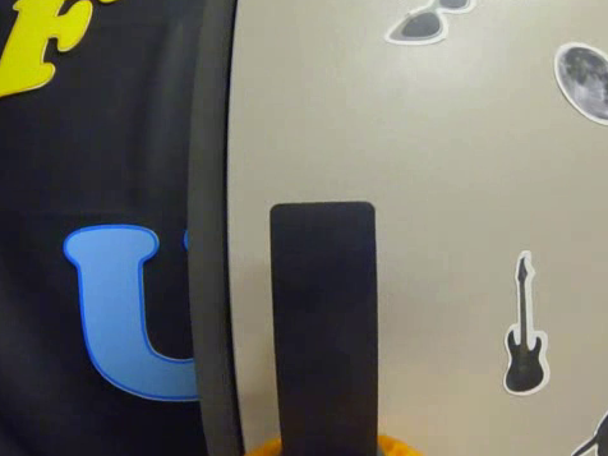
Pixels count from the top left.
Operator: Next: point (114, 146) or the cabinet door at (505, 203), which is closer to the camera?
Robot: cabinet door at (505, 203)
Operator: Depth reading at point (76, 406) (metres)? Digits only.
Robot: 0.533
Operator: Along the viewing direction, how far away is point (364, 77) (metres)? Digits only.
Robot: 0.155
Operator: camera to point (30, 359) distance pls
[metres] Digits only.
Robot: 0.534
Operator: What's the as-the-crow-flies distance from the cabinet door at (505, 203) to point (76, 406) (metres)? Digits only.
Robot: 0.672
